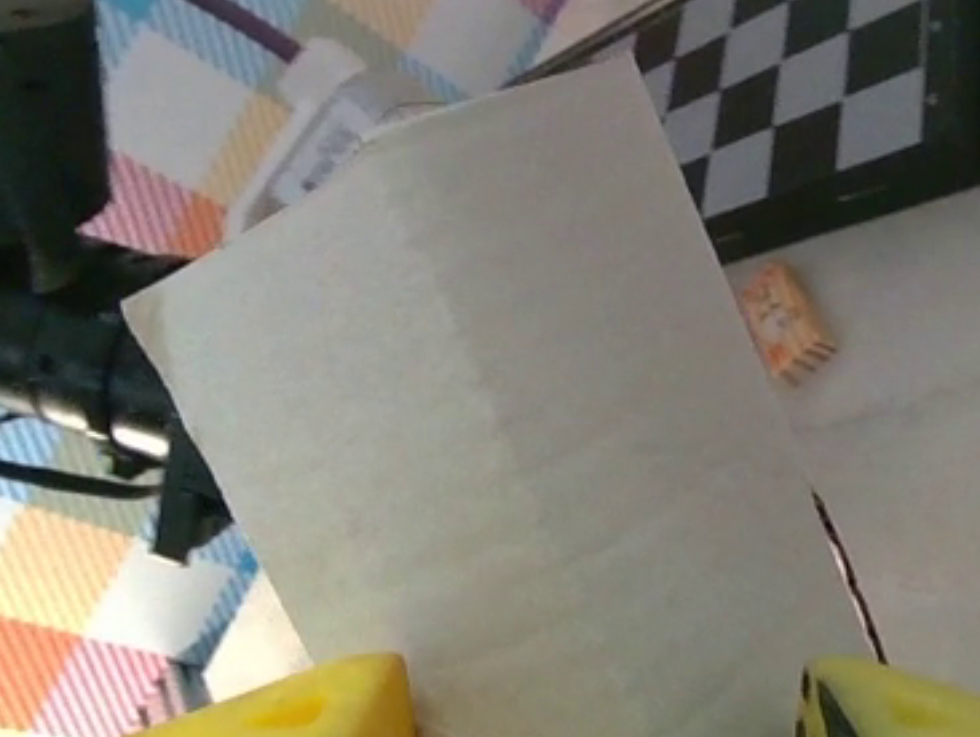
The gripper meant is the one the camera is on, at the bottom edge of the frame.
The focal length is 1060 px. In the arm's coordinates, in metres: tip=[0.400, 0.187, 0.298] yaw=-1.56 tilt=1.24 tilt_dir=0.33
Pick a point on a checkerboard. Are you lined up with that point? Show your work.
Checkerboard: at (823, 71)
Where the gripper would land if lowered vertically: (604, 711)
Error right in the image ≈ -0.076 m (as if seen from straight overhead; perspective puts the point's pixel right of the landing spot)
Error up in the image ≈ 0.366 m
Image right, in the arm's axes = (cos(yaw), sin(yaw)) = (cos(-1.56), sin(-1.56)) = (0.011, -1.000)
Image up, in the arm's axes = (-sin(yaw), cos(yaw)) = (1.000, 0.011)
Move = error right · image right + error up · image up = -0.076 · (0.011, -1.000) + 0.366 · (1.000, 0.011) = (0.365, 0.080) m
Target = tip + move = (0.400, 0.187) + (0.365, 0.080) = (0.765, 0.267) m
Distance to move = √(0.365² + 0.080²) = 0.374 m
Lined up (within 0.02 m)? 0.374 ≥ 0.02, so no
